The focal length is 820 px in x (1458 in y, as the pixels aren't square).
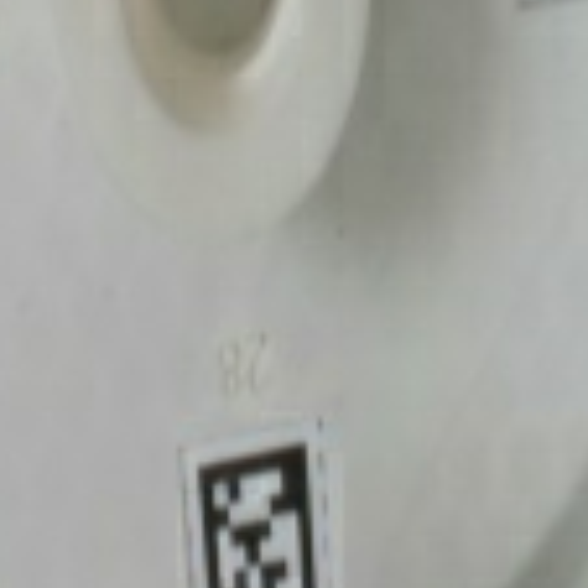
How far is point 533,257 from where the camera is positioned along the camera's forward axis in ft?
0.487

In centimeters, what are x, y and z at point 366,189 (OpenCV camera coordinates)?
(1.3, -1.0, 14.4)

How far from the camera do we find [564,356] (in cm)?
15.2

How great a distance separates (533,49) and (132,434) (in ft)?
0.262

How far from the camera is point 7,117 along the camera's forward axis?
0.448 feet

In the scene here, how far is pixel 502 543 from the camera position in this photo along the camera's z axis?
0.158 m

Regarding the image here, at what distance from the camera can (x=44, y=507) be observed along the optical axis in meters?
0.149

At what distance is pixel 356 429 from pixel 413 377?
0.038ft

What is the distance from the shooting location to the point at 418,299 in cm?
14.8

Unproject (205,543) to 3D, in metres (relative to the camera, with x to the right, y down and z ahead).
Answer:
(-0.016, 0.026, 0.153)

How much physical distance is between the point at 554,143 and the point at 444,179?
0.76 inches

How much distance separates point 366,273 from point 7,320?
0.063m

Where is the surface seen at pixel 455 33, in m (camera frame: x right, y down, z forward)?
(0.027, -0.025, 0.140)

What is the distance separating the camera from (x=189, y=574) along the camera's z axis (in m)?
0.154

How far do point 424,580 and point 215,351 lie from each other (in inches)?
1.84

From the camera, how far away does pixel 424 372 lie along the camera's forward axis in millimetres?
150

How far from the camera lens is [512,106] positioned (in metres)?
0.143

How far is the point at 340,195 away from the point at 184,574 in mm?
50
